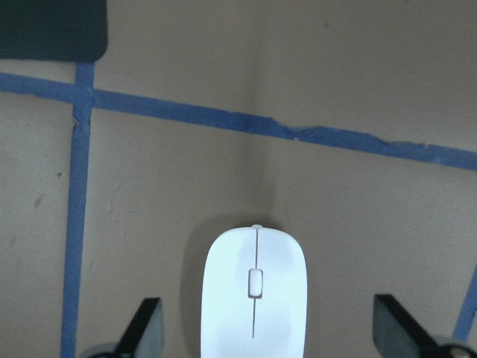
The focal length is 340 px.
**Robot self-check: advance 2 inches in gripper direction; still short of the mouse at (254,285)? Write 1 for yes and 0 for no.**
0

